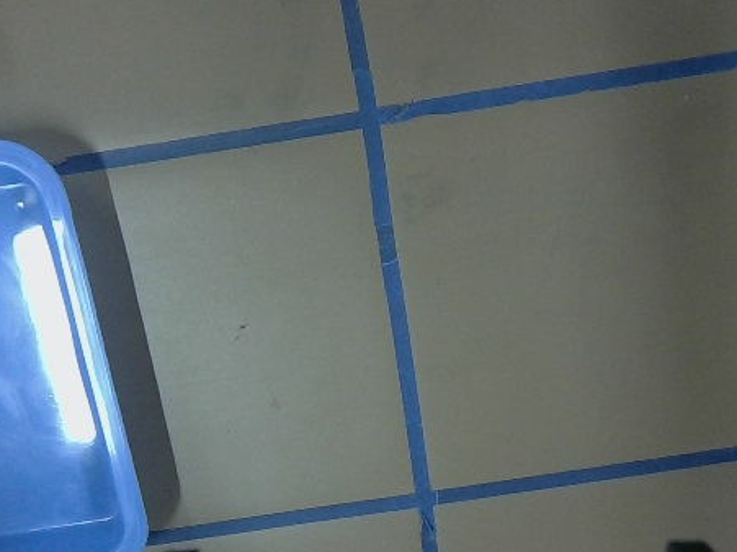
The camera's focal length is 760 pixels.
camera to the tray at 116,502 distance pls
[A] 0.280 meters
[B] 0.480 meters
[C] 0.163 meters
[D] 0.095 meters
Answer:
[B] 0.480 meters
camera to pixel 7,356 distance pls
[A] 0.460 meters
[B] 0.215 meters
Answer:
[A] 0.460 meters
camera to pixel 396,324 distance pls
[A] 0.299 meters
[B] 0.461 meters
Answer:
[B] 0.461 meters
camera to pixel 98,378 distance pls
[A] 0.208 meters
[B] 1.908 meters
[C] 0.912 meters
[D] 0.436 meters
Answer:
[D] 0.436 meters
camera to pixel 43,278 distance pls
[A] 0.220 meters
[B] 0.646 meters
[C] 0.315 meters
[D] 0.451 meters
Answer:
[D] 0.451 meters
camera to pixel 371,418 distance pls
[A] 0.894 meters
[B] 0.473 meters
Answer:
[B] 0.473 meters
